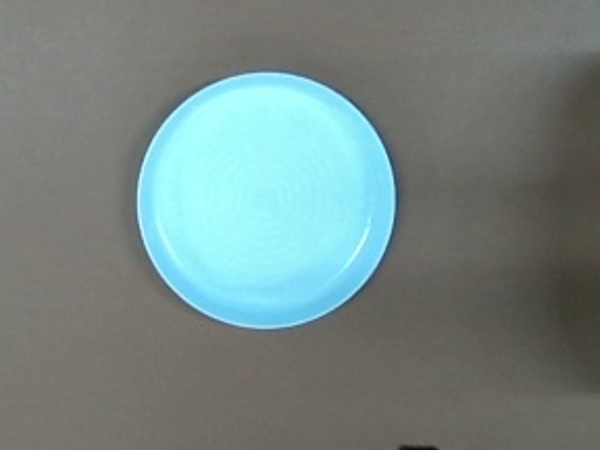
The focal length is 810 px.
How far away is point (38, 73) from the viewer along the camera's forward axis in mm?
572

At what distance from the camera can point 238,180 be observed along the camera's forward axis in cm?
59.1

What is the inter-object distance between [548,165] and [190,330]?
0.293m

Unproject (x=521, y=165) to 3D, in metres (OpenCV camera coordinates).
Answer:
(0.162, -0.045, 0.617)

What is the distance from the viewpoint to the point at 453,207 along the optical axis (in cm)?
61.7

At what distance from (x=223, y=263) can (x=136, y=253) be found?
0.066 meters

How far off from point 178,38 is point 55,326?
235 mm

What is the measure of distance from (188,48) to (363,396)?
293 millimetres

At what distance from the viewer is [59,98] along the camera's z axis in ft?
1.891

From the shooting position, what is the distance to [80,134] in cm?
58.1

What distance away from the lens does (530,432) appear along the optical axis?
64.7 centimetres

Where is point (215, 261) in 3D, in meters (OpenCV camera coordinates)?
(-0.064, 0.027, 0.600)

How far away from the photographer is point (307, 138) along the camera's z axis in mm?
591

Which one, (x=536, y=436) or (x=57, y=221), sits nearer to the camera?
(x=57, y=221)

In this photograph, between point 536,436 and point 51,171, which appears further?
point 536,436

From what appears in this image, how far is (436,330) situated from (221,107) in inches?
9.17

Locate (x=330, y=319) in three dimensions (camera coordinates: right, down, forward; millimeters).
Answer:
(21, 71, 619)

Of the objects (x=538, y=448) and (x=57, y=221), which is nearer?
(x=57, y=221)

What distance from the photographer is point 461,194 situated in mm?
616

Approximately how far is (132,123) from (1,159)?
10.2 centimetres

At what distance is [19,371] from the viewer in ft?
1.973
